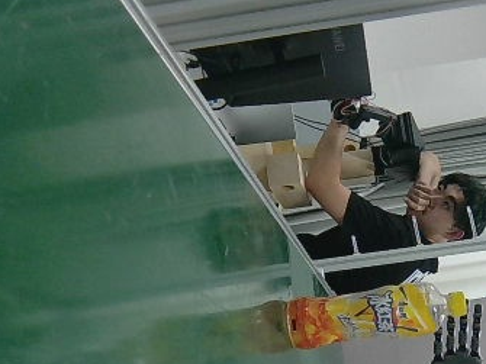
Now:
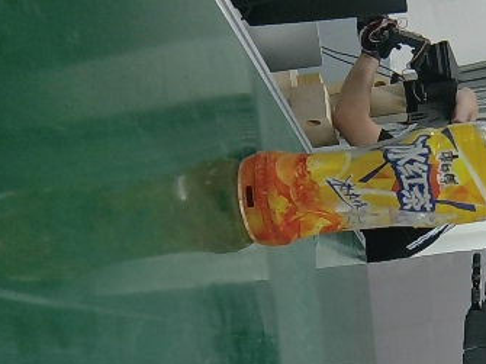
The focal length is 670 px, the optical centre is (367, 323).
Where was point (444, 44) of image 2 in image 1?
[407, 115]
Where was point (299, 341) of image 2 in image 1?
out of view
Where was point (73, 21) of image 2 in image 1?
[140, 198]
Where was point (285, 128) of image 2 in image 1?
[269, 219]
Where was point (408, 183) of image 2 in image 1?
moved
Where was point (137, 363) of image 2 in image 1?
out of view
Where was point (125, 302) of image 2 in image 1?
out of view
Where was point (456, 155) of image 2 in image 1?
moved
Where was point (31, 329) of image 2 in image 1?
out of view
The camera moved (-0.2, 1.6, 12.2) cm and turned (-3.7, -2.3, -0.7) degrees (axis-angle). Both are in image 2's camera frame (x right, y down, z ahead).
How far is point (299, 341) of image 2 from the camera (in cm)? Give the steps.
Same point in image 1: out of view, so can't triangulate
Depth ≈ 60.5 cm
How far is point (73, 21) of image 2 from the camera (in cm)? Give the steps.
Same point in image 1: (140, 198)
Lens distortion: small
Corrected for the turn = (140, 198) rotated by (3.7, 2.3, 0.7) degrees = (168, 152)
Shift in y = 152 − 21 = 131 px
Pixels from centre = 152 − 323 = -171 px
Depth = (focal length × move down − pixels from centre × move ahead) / shift = (670 × 1.6 − (-171) × 12.2) / 131 = (1072 − (-2086.2)) / 131 = 3158.2 / 131 = 24.1 cm
